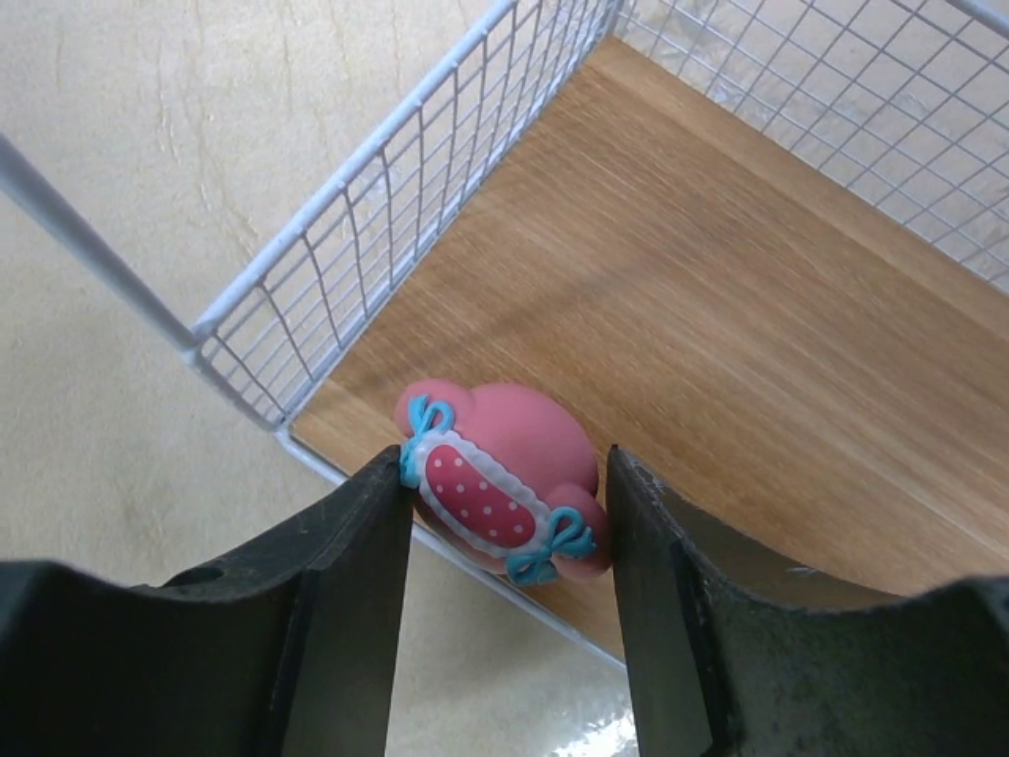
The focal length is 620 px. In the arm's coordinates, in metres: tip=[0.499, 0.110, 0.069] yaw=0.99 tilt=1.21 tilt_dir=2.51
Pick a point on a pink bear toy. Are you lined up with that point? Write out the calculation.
Pink bear toy: at (498, 461)
Spot straight below the gripper: (511, 462)
Offset right in the image ≈ -0.006 m
Offset up in the image ≈ -0.006 m
Image right, in the arm's axes = (cos(yaw), sin(yaw)) = (cos(0.99), sin(0.99)) = (0.549, 0.836)
Image up, in the arm's axes = (-sin(yaw), cos(yaw)) = (-0.836, 0.549)
Move = offset right × image right + offset up × image up = -0.006 × (0.549, 0.836) + (-0.006) × (-0.836, 0.549) = (0.002, -0.008) m
Target = tip + move = (0.499, 0.110) + (0.002, -0.008) = (0.501, 0.102) m
Length of the move = √(0.002² + (-0.008)²) = 0.008 m
Lined up (within 0.02 m)? 0.008 < 0.02, so yes
